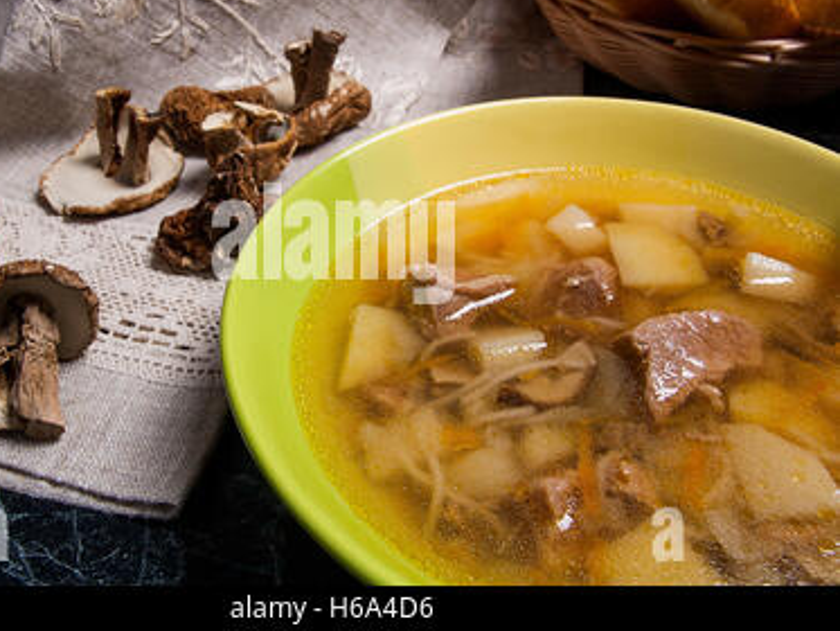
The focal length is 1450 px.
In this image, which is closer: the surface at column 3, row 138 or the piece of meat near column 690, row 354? the piece of meat near column 690, row 354
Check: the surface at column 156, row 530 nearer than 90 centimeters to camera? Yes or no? yes
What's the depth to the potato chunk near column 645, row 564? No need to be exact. 35 centimeters
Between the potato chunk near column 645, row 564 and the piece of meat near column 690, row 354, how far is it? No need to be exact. 6 centimeters
